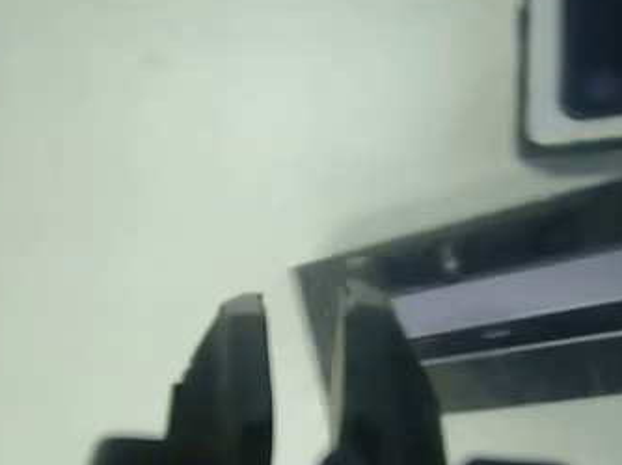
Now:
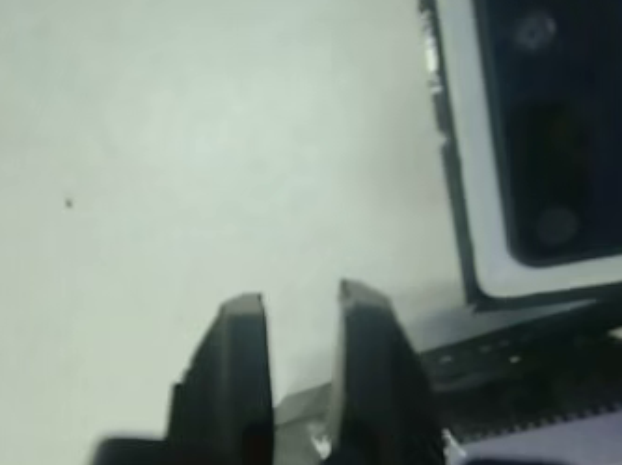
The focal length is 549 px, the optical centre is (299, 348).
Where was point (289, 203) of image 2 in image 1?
[363, 71]
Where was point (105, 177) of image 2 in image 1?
[196, 36]
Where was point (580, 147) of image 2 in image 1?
out of view
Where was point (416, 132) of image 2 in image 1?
[488, 12]
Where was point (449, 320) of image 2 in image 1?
[490, 188]
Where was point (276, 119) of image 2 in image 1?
out of view
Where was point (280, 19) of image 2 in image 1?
out of view
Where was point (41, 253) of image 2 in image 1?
[122, 107]
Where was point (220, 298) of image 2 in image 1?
[284, 158]
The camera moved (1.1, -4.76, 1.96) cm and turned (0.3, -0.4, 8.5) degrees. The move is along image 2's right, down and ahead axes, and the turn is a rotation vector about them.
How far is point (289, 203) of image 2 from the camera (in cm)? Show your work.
In image 1: (363, 71)
Lens distortion: small
With the camera's turn undone = (363, 71) rotated by (-0.3, 0.4, -8.5) degrees = (325, 68)
Parallax in y = 68 - 203 = -135 px
Pixels from centre = 68 - 348 = -280 px
Depth = (focal length × move down - pixels from centre × move ahead) / parallax = (549 × (-4.76) - (-280) × 1.96) / (-135) = (-2613.24 - (-548.8)) / (-135) = -2064.44 / (-135) = 15.3 cm
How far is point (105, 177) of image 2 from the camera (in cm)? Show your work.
In image 1: (196, 36)
Lens distortion: small
With the camera's turn undone = (196, 36) rotated by (-0.3, 0.4, -8.5) degrees = (156, 59)
Parallax in y = 59 - 177 = -118 px
Pixels from centre = 59 - 348 = -289 px
Depth = (focal length × move down - pixels from centre × move ahead) / parallax = (549 × (-4.76) - (-289) × 1.96) / (-118) = (-2613.24 - (-566.44)) / (-118) = -2046.8 / (-118) = 17.3 cm
